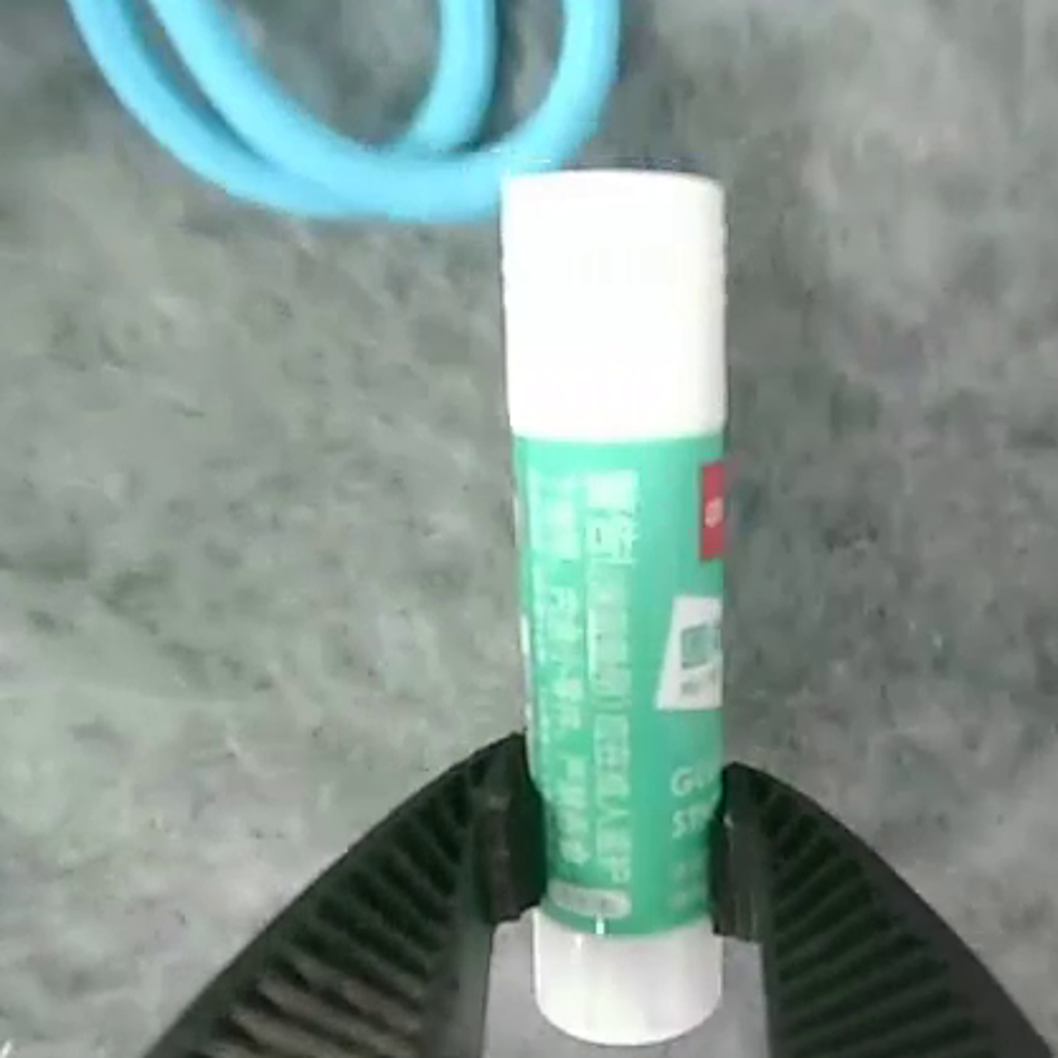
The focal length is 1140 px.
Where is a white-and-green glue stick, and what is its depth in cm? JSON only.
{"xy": [615, 508], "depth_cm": 10.5}
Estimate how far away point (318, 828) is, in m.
0.146
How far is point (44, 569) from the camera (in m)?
0.136
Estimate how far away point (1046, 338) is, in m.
0.126
